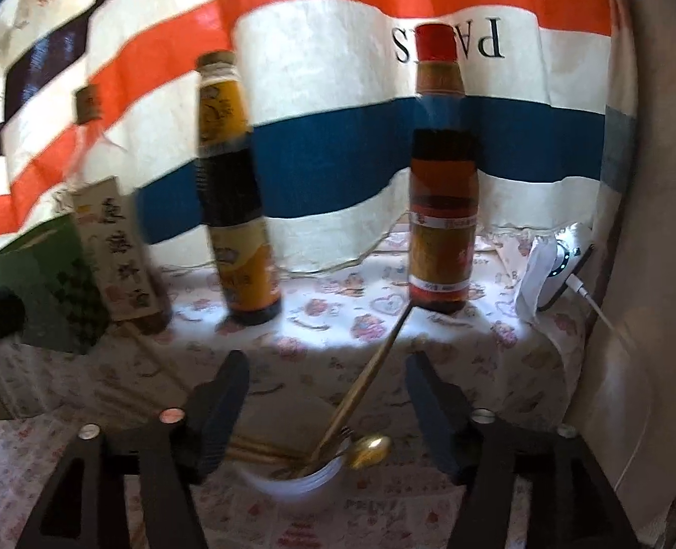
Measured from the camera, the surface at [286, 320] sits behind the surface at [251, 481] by 10 cm.
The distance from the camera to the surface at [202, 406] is 8 cm.
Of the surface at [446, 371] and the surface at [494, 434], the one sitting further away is the surface at [446, 371].
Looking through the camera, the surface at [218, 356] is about 25 cm away.
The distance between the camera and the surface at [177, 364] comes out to 26 cm.
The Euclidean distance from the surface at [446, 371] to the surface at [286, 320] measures 16 cm.
